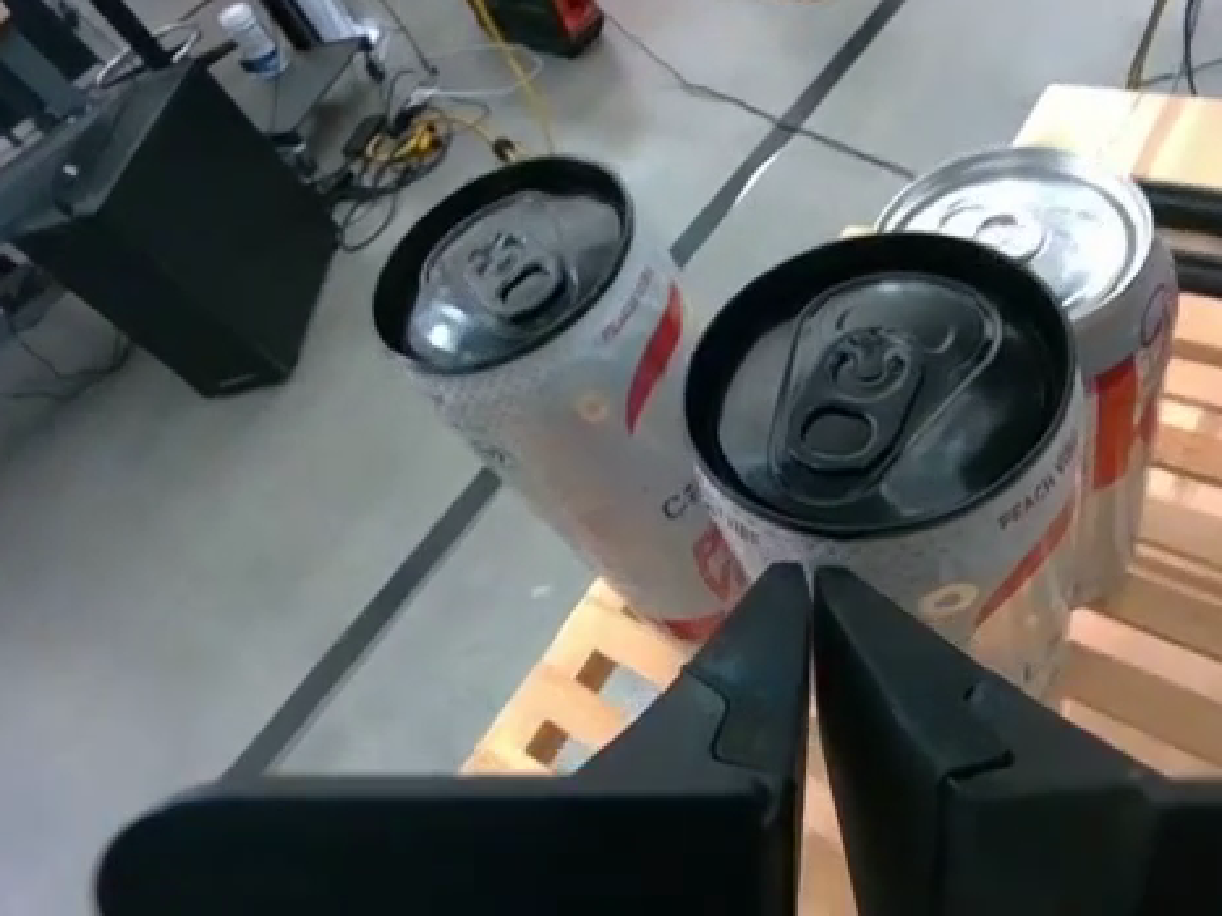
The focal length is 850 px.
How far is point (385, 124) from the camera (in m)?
2.729
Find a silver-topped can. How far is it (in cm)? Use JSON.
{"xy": [1029, 200], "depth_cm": 17.0}
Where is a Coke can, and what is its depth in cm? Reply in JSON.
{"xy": [535, 328], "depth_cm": 14.7}
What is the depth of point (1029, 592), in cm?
13.0
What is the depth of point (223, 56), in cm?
302.1
